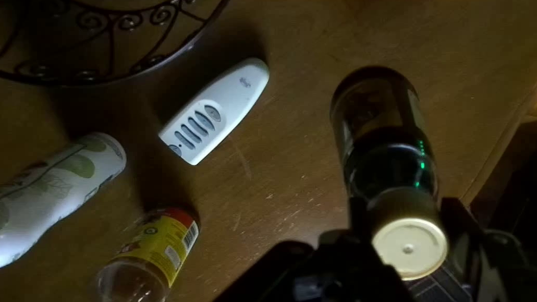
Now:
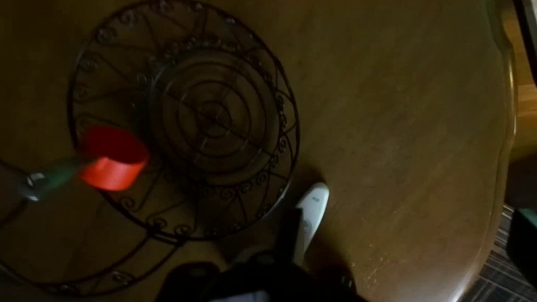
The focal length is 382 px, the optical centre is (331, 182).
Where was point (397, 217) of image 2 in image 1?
hidden
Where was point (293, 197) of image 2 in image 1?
[212, 70]
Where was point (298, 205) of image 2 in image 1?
[214, 82]
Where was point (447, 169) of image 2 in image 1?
[445, 105]
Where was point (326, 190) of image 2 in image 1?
[264, 74]
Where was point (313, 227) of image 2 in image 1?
[227, 123]
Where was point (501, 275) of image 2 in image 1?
hidden
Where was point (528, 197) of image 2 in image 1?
hidden
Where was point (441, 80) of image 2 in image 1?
out of view
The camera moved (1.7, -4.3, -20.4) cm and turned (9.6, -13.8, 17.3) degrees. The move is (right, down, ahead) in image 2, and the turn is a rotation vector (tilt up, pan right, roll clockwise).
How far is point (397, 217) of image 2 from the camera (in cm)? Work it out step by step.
Match in image 1: hidden, so can't triangulate
Estimated depth ≈ 60.8 cm
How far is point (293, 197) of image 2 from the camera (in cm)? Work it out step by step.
Match in image 1: (212, 70)
Lens distortion: small
Corrected for the turn = (212, 70) rotated by (-9.6, 13.8, -17.3) degrees = (292, 164)
Disparity in y = 164 - 197 = -33 px
Pixels from centre = 164 - 182 = -18 px
Depth = (focal length × move down - pixels from centre × move ahead) / disparity = (382 × (-4.3) - (-18) × (-20.4)) / (-33) = (-1642.6 - 367.2) / (-33) = -2009.8 / (-33) = 60.9 cm
